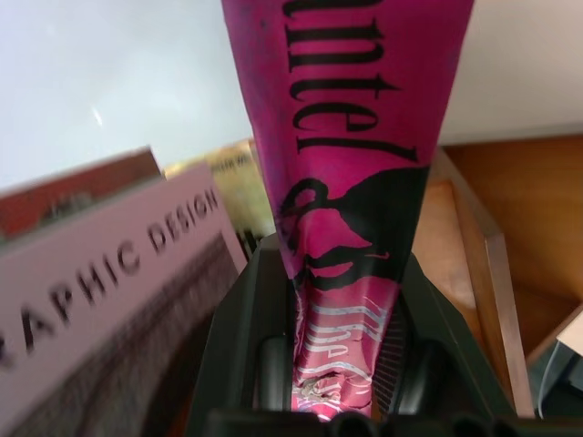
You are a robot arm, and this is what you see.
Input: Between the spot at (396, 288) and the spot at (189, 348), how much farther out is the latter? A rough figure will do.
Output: 9cm
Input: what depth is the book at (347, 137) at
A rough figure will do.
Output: 6cm
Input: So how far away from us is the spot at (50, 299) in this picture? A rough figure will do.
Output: 11cm
